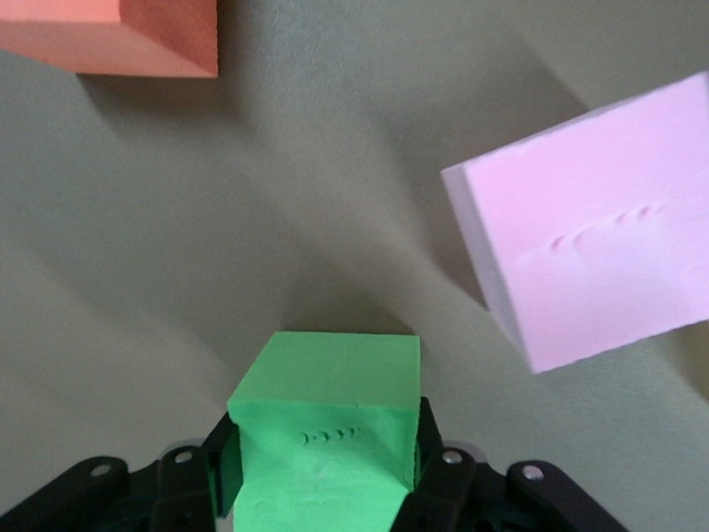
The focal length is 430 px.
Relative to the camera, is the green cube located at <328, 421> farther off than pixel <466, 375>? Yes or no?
No.

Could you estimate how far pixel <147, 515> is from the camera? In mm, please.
104 millimetres.

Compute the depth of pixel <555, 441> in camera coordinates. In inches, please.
7.4 inches.

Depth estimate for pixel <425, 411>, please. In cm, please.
14.5 centimetres.

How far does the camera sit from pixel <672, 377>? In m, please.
0.179 metres.

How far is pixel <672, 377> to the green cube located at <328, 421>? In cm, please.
14.9 centimetres.

